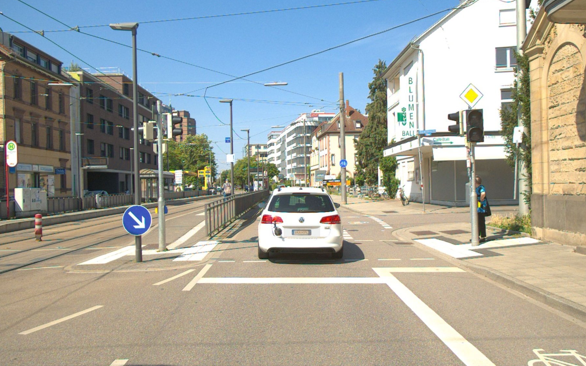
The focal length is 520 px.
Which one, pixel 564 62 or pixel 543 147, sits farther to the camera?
pixel 543 147

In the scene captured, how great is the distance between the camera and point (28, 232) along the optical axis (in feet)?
70.4

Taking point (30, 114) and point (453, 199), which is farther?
point (30, 114)

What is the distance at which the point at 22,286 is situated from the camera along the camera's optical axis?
8.65m

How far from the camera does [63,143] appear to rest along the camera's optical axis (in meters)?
55.8

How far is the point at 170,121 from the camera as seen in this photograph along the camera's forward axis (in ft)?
43.7

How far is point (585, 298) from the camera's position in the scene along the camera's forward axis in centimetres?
642

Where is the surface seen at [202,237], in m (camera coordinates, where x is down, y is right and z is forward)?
(1.51, -2.63, 15.29)

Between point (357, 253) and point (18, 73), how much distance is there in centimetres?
4439

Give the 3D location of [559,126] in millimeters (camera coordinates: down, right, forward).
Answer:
(-1206, 5950, 11656)

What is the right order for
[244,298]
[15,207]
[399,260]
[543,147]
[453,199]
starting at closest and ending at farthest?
[244,298] → [399,260] → [543,147] → [15,207] → [453,199]

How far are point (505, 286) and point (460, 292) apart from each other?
91cm

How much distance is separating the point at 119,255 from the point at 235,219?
29.5 feet

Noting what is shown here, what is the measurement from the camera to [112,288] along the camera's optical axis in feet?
26.0

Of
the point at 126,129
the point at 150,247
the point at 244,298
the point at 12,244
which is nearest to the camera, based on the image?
the point at 244,298

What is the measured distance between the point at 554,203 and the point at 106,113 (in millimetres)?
65311

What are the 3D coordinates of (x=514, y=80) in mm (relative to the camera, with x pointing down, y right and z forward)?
(-2906, 6575, 15556)

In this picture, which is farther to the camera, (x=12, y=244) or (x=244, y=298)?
(x=12, y=244)

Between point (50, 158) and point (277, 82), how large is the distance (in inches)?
1057

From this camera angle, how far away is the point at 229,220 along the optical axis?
1861cm

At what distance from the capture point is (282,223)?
385 inches

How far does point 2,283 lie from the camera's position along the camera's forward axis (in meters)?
9.08

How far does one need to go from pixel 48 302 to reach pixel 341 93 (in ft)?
108
